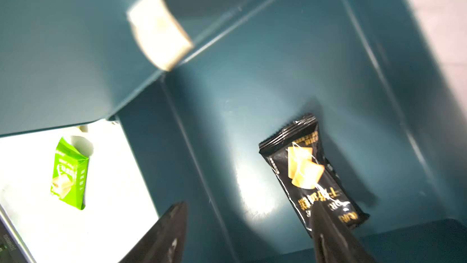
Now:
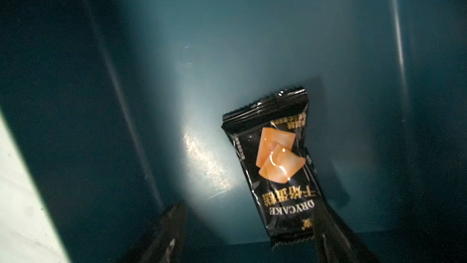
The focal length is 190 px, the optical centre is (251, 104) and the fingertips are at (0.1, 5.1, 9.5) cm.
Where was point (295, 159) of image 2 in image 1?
[316, 167]
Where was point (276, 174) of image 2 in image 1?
[305, 182]
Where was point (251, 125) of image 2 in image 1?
[280, 147]
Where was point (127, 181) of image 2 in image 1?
[198, 205]
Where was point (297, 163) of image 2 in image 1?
[318, 170]
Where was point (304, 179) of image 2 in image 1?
[327, 182]
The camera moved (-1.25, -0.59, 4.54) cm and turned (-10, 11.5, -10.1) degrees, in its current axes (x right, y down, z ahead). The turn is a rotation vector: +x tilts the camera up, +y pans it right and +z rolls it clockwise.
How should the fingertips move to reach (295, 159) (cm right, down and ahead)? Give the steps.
In image 1: (316, 167)
Lens distortion: small
Without the rotation = (316, 167) rotated by (10, -11.5, 10.1) degrees = (266, 136)
Parallax in x = 266 - 295 = -29 px
Pixels from centre = 266 - 251 = 15 px
Depth = (focal length * move right - pixels from centre * move ahead) / parallax = (190 * (-1.25) - 15 * 4.54) / (-29) = (-237.5 - 68.1) / (-29) = -305.6 / (-29) = 10.5 cm
Right of the camera: about 2.5 cm
Down from the camera: about 2.9 cm
From the fingertips = (right, down, depth) - fingertips = (2.5, 2.9, 10.5) - (0.1, 5.1, 9.5) = (2.4, -2.2, 1.0) cm
Would closing now pinch that exact spot? no
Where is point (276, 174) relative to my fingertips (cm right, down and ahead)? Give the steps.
In image 1: (305, 182)
Lens distortion: small
Without the rotation = (305, 182) rotated by (10, -11.5, 10.1) degrees = (253, 148)
Parallax in y = 148 - 174 = -26 px
Pixels from centre = 148 - 104 = 44 px
Depth = (focal length * move down - pixels from centre * move ahead) / parallax = (190 * (-0.59) - 44 * 4.54) / (-26) = (-112.1 - 199.76) / (-26) = -311.86 / (-26) = 12.0 cm
Right of the camera: about 1.6 cm
Down from the camera: about 4.1 cm
From the fingertips = (right, down, depth) - fingertips = (1.6, 4.1, 12.0) - (0.1, 5.1, 9.5) = (1.5, -1.0, 2.5) cm
Would closing now pinch that exact spot? no
